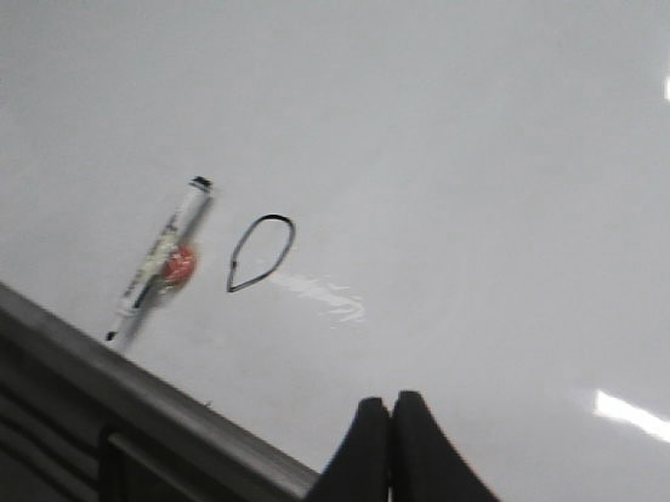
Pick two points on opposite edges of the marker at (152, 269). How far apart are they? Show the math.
Physical size ≈ 14.2 cm
Edges: (110, 340), (206, 179)
Size in pixels = sqrt((206 - 110)^2 + (340 - 179)^2) = 187 px
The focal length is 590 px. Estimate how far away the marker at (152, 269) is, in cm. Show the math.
Distance = focal length * physical size / size in pixels = 590 * 14.2 / 187 = 44.8 cm
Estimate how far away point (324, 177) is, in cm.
43.7
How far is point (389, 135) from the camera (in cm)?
42.5
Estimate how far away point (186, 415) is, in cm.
42.1
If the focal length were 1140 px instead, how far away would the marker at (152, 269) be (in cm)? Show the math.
Distance = focal length * physical size / size in pixels = 1140 * 14.2 / 187 = 86.6 cm
